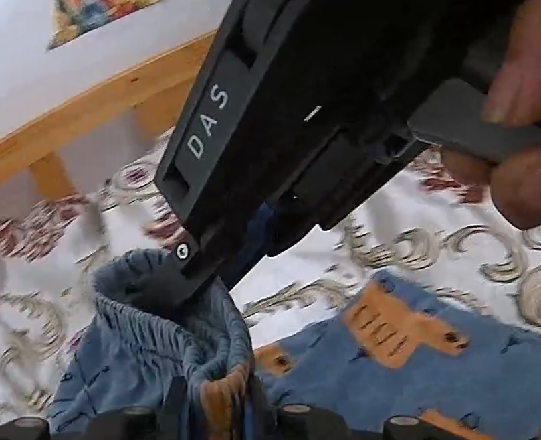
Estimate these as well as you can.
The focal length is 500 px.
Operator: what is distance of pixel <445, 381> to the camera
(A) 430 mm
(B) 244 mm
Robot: B
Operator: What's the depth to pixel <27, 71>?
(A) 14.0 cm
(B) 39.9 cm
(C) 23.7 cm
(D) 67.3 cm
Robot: D
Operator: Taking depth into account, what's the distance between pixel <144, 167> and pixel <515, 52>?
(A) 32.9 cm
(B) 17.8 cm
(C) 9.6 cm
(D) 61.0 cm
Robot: D
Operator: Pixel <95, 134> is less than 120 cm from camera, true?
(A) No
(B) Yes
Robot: B
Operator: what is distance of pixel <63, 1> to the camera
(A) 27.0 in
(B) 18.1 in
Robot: A
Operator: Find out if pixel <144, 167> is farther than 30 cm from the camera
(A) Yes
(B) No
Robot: A
